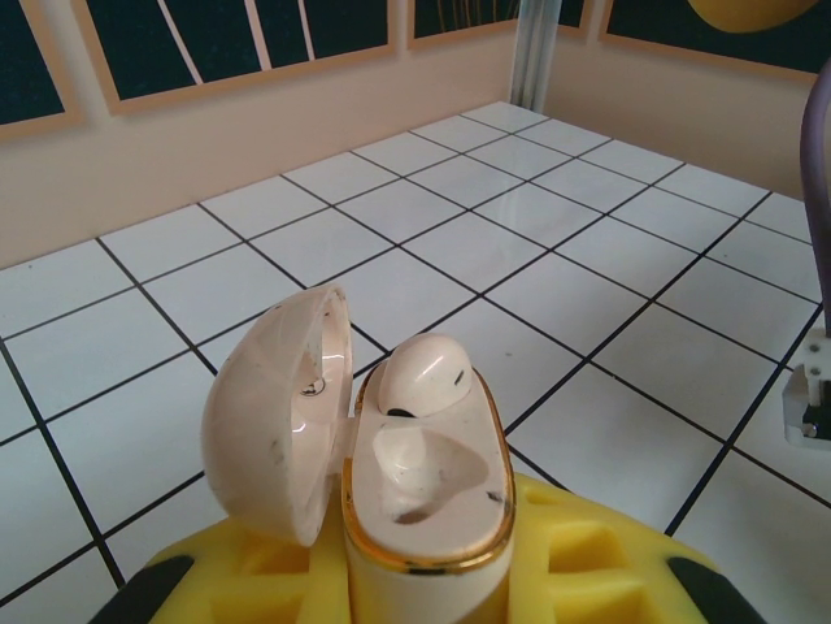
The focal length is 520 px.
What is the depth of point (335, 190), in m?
0.555
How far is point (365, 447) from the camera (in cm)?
7.3
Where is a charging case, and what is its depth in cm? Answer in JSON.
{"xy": [425, 484], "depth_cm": 7.0}
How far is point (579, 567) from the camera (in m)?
0.070
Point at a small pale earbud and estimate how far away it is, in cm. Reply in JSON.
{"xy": [429, 373], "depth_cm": 8.2}
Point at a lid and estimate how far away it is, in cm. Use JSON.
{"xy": [275, 415], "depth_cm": 5.9}
